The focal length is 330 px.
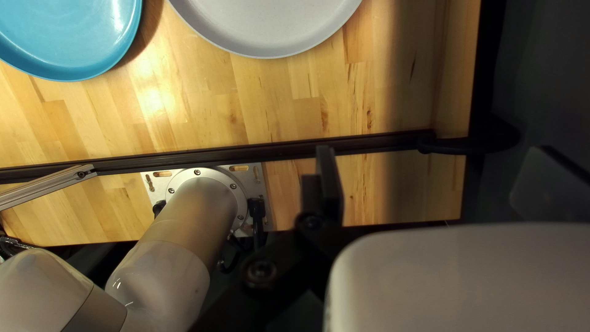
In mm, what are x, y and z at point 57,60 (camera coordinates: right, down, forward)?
(-304, -135, 424)

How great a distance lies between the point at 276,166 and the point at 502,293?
16.41 inches

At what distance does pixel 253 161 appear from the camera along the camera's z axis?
18.35 inches

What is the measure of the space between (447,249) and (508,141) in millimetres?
397

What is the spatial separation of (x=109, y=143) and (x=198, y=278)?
0.27 meters

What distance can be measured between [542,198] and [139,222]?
1.810ft

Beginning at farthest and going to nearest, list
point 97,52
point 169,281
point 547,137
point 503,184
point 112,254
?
point 112,254 > point 503,184 > point 97,52 > point 547,137 > point 169,281

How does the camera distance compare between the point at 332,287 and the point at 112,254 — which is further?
the point at 112,254

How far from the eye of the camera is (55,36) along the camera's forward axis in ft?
1.35

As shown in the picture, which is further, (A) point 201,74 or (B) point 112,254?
(B) point 112,254

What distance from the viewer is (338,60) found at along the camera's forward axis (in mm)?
403

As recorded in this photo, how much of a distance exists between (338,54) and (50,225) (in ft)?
1.83

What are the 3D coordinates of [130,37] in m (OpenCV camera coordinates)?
(-0.194, -0.152, 0.392)

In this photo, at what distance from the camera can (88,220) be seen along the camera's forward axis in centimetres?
55.2

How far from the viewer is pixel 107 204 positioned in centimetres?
53.2

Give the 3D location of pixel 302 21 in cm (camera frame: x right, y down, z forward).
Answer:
(1.4, -16.7, 38.3)

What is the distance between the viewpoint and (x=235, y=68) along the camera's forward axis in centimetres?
41.7

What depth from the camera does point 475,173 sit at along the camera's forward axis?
52.5cm

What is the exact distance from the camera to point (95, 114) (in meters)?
0.46

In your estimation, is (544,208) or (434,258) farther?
(544,208)

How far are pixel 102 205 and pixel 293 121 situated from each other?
34.8 centimetres

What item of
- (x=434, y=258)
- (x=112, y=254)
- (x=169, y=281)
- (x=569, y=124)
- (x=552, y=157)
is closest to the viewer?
(x=434, y=258)

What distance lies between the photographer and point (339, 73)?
409mm
